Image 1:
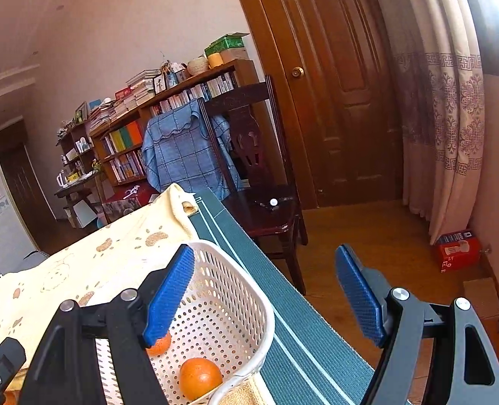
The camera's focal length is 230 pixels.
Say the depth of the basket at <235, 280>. 18.8 cm
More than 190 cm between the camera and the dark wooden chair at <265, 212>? No
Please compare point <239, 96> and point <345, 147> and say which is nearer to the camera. Point <239, 96>
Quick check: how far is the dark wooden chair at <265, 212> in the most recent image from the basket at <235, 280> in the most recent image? 81.0 cm
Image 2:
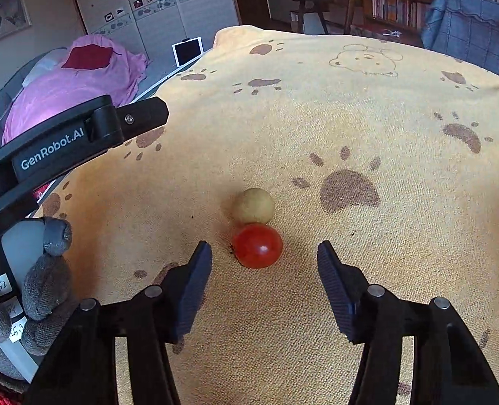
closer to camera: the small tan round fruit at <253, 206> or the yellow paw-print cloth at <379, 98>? The small tan round fruit
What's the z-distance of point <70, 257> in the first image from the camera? 40.1 cm
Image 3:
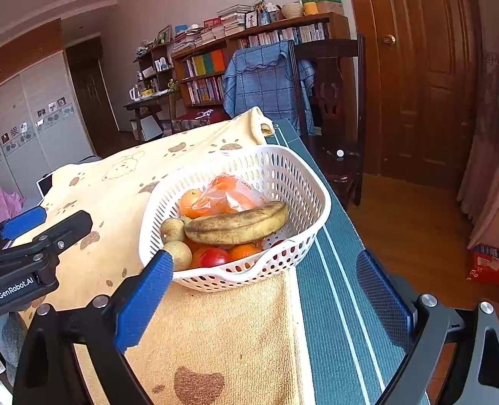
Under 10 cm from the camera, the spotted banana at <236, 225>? No
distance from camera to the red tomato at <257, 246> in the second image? 12.6 cm
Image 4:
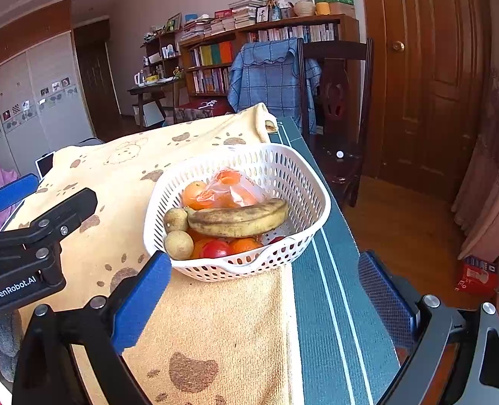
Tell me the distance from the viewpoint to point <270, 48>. 111.1 cm
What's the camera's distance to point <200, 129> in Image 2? 23.7 cm
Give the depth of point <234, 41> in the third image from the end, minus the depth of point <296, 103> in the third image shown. -79.3 cm
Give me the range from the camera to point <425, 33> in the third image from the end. 72.1 cm
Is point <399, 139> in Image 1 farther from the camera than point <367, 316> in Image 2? Yes
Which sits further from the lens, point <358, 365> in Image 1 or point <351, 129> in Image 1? Point <351, 129> in Image 1
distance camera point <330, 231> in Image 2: 14.4 cm
